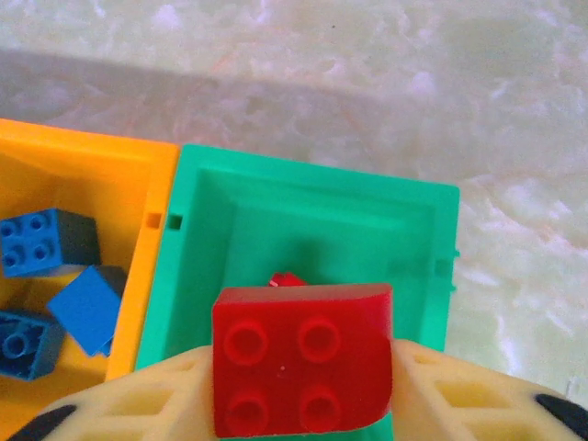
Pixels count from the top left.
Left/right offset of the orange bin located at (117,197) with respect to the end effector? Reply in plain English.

The arm's lateral step to align the jaws with the orange bin is 11.8 cm left.

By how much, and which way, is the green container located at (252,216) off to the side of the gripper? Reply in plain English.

The lateral shift required before the jaws line up with the green container is 2.9 cm left.

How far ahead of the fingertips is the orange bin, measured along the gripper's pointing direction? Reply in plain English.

The gripper's remaining advance to be level with the orange bin is 14.7 cm.

